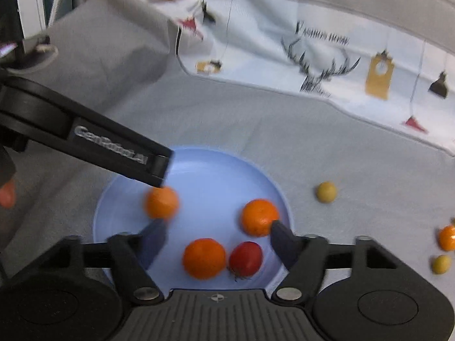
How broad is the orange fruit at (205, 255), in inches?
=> 1.5 inches
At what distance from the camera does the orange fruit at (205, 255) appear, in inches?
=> 7.5 inches
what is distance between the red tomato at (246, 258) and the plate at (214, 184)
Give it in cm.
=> 10.3 centimetres
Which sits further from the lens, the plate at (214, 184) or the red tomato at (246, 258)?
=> the plate
